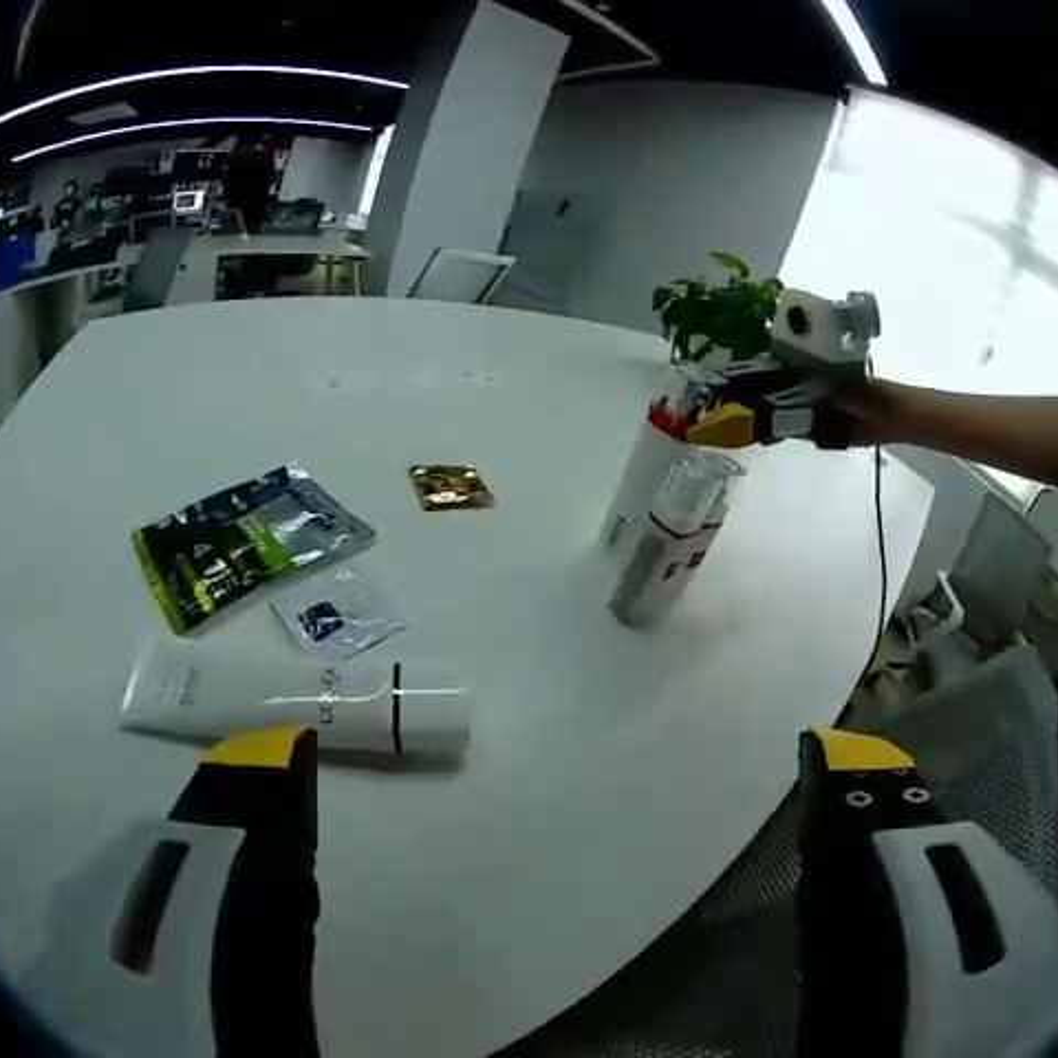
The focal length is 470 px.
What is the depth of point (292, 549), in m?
0.279
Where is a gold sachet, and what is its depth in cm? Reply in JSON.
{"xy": [450, 483], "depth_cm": 40.4}
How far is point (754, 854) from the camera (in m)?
0.197
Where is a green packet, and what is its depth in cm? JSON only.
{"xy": [247, 538], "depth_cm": 27.0}
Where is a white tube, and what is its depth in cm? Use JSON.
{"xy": [294, 704], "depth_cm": 17.8}
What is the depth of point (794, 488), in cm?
69.4
